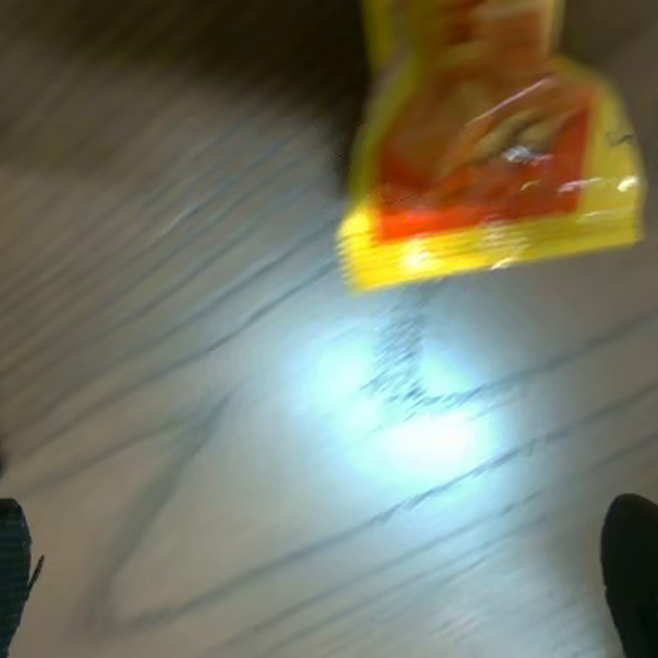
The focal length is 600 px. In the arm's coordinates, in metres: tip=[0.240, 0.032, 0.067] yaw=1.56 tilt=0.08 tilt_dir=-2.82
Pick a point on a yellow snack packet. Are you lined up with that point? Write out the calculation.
Yellow snack packet: at (498, 183)
Where the gripper would land: (316, 352)
Offset right in the image ≈ 0.037 m
Offset up in the image ≈ 0.051 m
Image right, in the arm's axes = (cos(yaw), sin(yaw)) = (cos(1.56), sin(1.56)) = (0.011, 1.000)
Image up, in the arm's axes = (-sin(yaw), cos(yaw)) = (-1.000, 0.011)
Move = offset right * image right + offset up * image up = 0.037 * (0.011, 1.000) + 0.051 * (-1.000, 0.011) = (-0.051, 0.038) m
New position = tip + move = (0.240, 0.032) + (-0.051, 0.038) = (0.189, 0.070) m
Length of the move = sqrt((-0.051)^2 + 0.038^2) = 0.064 m
Lined up (within 0.02 m)? 0.064 >= 0.02, so no
